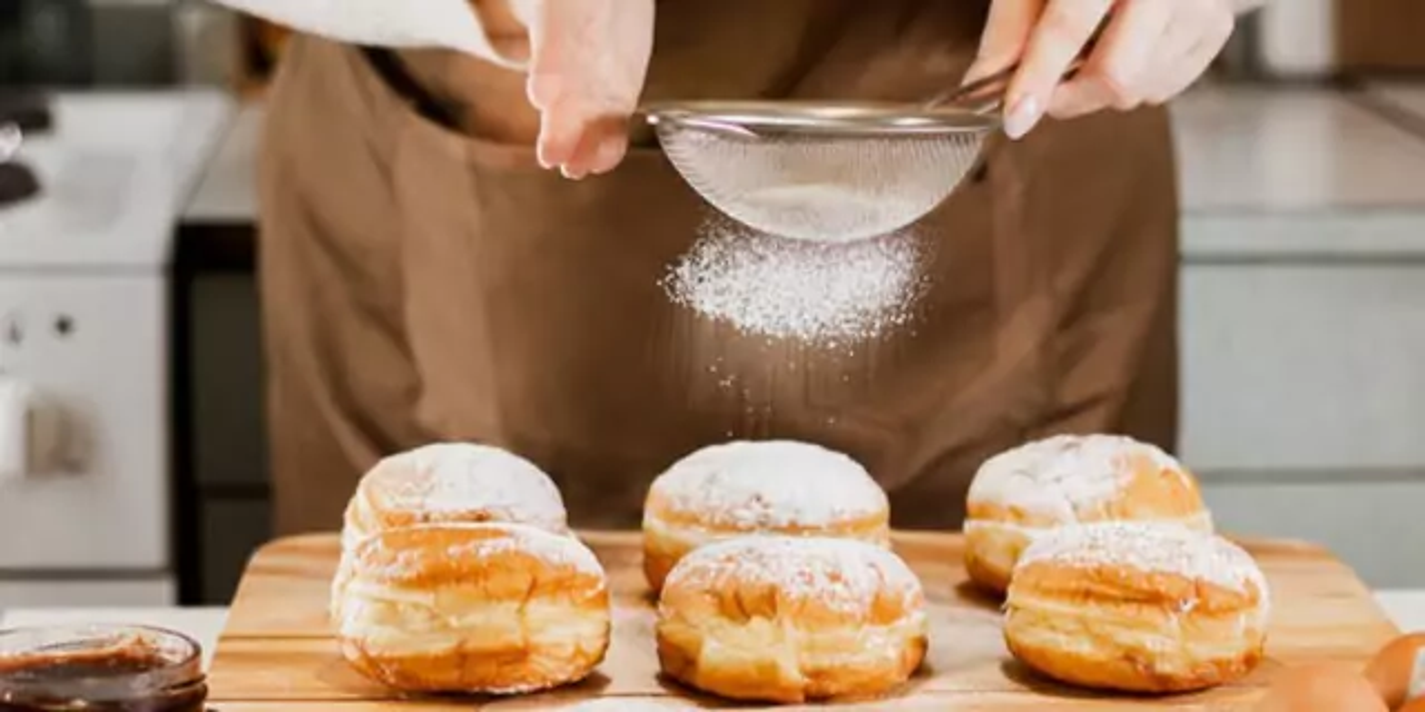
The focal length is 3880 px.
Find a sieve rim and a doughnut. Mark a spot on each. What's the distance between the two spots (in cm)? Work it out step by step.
Sieve rim: at (818, 119), depth ≈ 130.2 cm
Doughnut: at (473, 608), depth ≈ 123.9 cm
Difference in the image plane ≈ 19.5 cm
Depth difference = 130.2 − 123.9 = 6.3 cm
Total distance = √(difference in the image plane² + depth difference²) = √(19.5² + 6.3²) = 20.5 cm
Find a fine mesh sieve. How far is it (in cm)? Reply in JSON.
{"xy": [829, 156], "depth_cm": 131.0}
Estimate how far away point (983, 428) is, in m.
1.544
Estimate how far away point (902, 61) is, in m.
1.544
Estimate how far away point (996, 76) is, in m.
1.347
